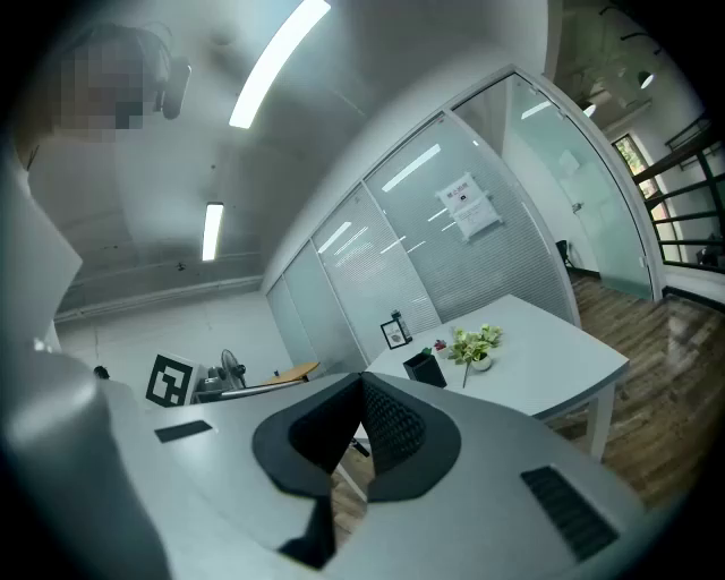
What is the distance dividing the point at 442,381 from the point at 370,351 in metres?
1.654

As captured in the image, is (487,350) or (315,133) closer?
(487,350)

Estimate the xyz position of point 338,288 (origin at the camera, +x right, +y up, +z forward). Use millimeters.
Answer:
(-328, 11, 2235)

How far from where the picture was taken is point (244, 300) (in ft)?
11.604

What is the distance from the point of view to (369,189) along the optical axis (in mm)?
1702

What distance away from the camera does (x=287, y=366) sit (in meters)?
3.468

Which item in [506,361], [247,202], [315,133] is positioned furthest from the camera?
[247,202]

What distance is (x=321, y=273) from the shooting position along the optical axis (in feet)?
7.889

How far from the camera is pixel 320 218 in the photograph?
226.2 centimetres

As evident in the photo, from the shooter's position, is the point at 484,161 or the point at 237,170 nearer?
the point at 484,161

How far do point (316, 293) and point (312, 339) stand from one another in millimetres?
874

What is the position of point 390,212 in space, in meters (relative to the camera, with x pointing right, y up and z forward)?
(0.273, 0.770, 1.616)

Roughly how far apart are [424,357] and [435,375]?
7.8cm

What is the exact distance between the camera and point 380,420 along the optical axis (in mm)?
74

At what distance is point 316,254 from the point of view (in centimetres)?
238.1

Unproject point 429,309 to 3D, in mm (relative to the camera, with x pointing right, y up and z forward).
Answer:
(624, -194, 1528)

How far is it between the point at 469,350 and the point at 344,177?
2.206 meters

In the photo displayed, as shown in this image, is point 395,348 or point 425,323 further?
point 425,323

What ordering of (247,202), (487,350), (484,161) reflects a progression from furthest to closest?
(247,202), (484,161), (487,350)

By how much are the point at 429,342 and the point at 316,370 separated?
2.636 meters

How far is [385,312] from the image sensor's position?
1.838 metres

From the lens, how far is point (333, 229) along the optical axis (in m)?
2.123

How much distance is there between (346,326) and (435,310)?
3.983ft
